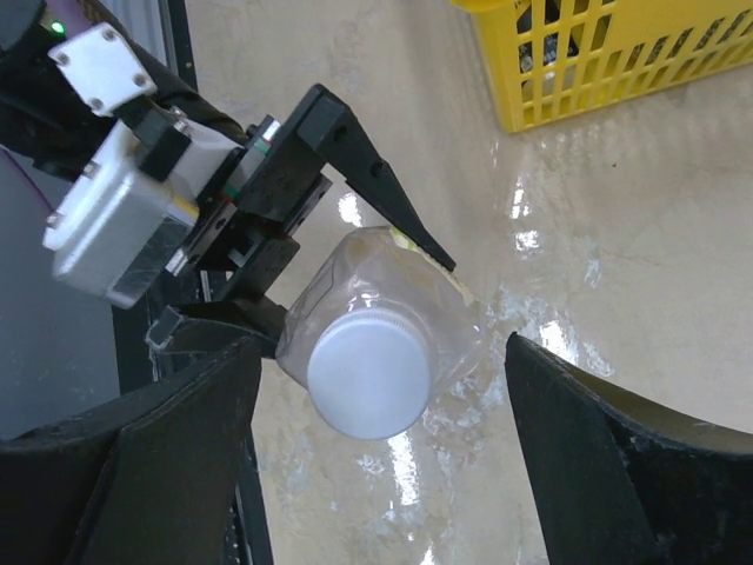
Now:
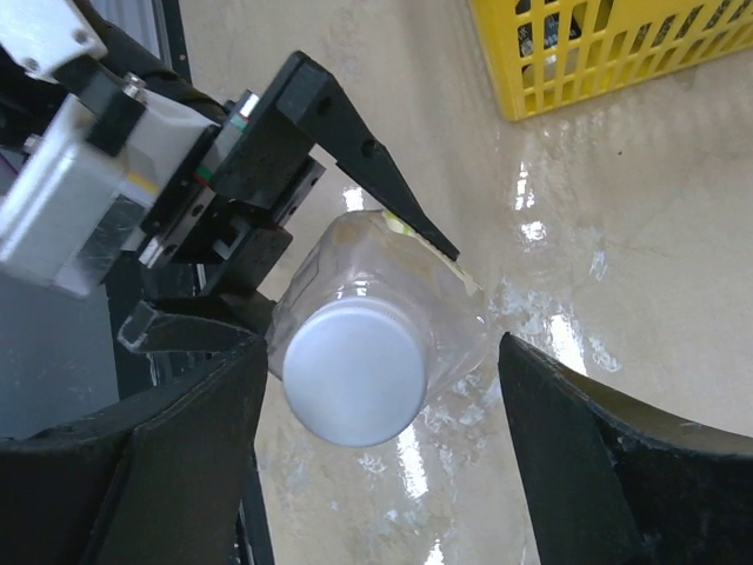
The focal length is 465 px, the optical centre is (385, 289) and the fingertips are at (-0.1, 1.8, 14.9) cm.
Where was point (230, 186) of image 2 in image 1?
[251, 203]
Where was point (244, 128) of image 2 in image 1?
[267, 152]
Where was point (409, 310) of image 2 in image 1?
[415, 319]
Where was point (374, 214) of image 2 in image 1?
[382, 231]
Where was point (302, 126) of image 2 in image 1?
[320, 152]
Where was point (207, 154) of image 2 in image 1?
[232, 174]
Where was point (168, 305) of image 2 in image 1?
[191, 310]
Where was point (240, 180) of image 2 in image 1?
[260, 198]
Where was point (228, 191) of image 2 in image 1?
[249, 207]
